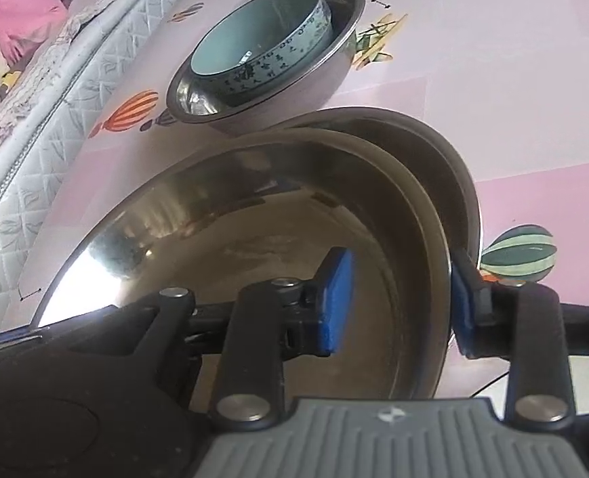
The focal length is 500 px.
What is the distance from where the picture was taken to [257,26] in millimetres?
386

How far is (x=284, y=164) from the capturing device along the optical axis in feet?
0.646

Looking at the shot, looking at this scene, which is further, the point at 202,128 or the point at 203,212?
the point at 202,128

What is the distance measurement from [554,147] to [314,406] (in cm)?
21.8

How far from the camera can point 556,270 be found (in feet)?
0.636

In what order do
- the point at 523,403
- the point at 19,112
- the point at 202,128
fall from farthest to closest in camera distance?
the point at 19,112
the point at 202,128
the point at 523,403

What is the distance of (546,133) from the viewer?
235 mm

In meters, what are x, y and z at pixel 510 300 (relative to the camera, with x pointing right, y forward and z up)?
(0.042, 0.094, -0.013)

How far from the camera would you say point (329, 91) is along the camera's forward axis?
0.332 meters

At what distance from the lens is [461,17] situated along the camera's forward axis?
12.97 inches

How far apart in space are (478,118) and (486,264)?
0.317 feet

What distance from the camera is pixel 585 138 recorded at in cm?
21.9

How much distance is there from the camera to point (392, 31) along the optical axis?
0.362 meters

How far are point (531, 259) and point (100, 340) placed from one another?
0.594 feet

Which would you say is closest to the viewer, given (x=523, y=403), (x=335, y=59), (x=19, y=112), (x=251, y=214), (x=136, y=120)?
(x=523, y=403)

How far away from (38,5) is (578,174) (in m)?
1.146

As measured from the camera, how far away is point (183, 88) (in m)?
0.380

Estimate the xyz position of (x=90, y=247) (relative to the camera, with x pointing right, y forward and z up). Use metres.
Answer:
(-0.093, 0.218, -0.007)

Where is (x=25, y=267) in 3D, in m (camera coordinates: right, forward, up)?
(-0.250, 0.423, -0.037)

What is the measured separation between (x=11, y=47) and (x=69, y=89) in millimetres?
262

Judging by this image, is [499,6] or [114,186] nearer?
[499,6]

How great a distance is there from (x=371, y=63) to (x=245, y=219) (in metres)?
0.200
